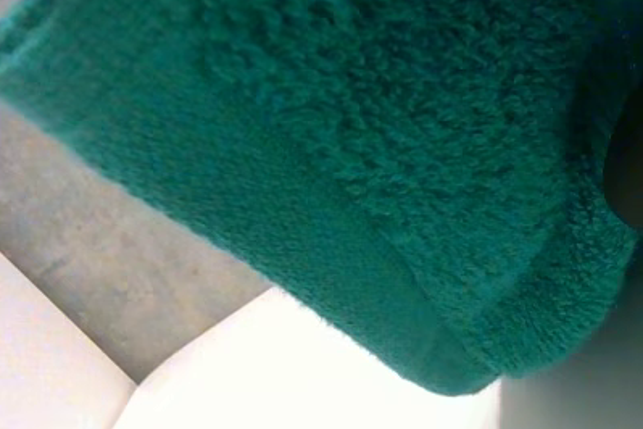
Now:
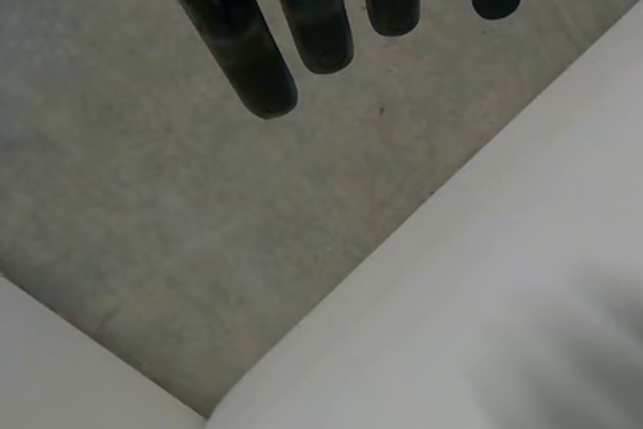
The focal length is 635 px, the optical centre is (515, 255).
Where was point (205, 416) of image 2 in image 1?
[136, 382]
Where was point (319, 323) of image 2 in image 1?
[267, 305]
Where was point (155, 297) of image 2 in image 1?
[107, 254]
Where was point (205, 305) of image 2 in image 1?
[156, 270]
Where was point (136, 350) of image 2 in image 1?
[78, 304]
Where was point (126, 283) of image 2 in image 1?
[80, 234]
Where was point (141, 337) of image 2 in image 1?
[85, 291]
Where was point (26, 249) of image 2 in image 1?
out of view
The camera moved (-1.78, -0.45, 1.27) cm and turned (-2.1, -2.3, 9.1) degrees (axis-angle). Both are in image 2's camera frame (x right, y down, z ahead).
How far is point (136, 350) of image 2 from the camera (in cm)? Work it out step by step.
Same point in image 1: (78, 304)
Lens distortion: small
With the camera's turn undone = (78, 304) rotated by (2.1, 2.3, -9.1) degrees = (127, 344)
Shift in x = 127 - 136 = -9 px, too small to triangulate
Estimated depth ≈ 63.2 cm
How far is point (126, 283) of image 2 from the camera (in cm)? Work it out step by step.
Same point in image 1: (80, 234)
Lens distortion: small
With the camera's turn undone = (80, 234) rotated by (2.1, 2.3, -9.1) degrees = (117, 277)
Shift in x = 117 - 126 = -9 px, too small to triangulate
Estimated depth ≈ 61.4 cm
